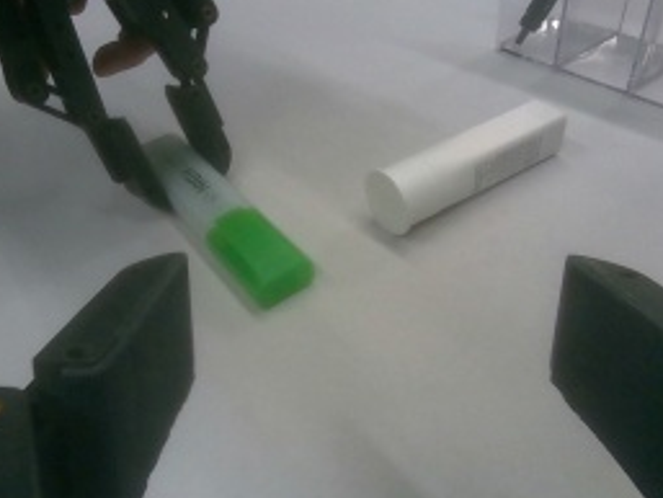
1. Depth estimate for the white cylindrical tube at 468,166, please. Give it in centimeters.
That's 21.7 centimeters.
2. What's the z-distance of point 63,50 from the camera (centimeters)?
Somewhere near 20.1 centimeters.
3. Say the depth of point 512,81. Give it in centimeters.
Maybe 29.8 centimeters.
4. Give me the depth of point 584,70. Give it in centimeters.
Depth: 28.8 centimeters.
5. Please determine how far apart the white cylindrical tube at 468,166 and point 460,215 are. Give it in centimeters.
It's about 2.0 centimeters.
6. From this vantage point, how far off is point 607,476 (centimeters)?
Point 607,476 sits about 14.6 centimeters away.
